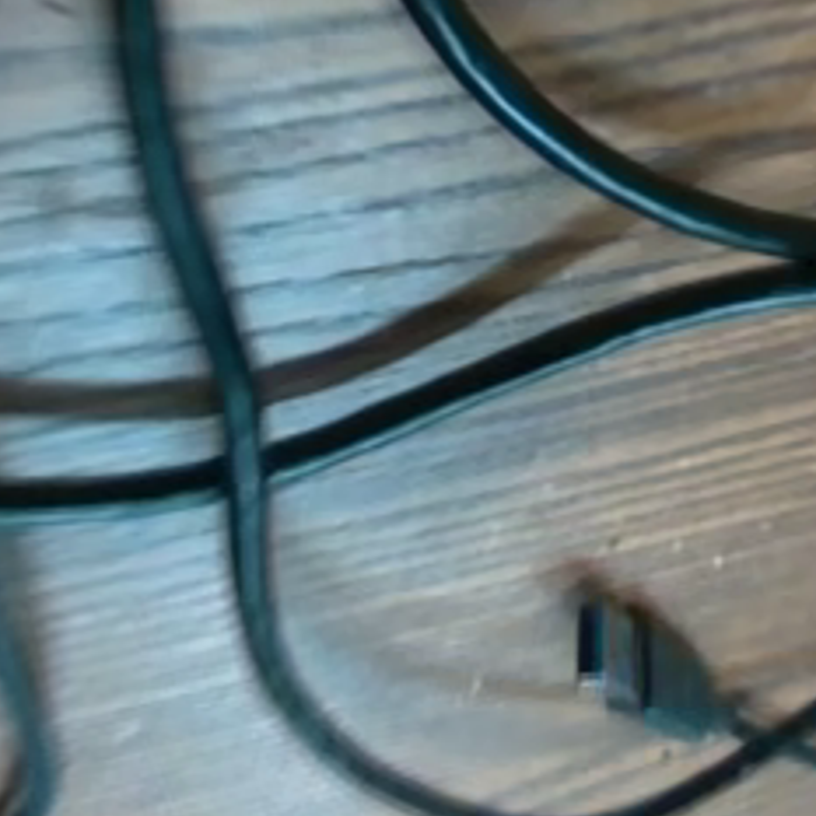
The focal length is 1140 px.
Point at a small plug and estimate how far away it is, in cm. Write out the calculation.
Position in the image: (639, 663)
Edges: (628, 717), (671, 625)
Size in pixels = sqrt((671 - 628)**2 + (717 - 625)**2) = 102 px
Physical size ~ 1.7 cm
Depth = focal length * physical size / size in pixels = 1140 * 1.7 / 102 = 19.0 cm
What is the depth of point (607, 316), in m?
0.141
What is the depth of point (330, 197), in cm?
12.1
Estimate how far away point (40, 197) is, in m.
0.112
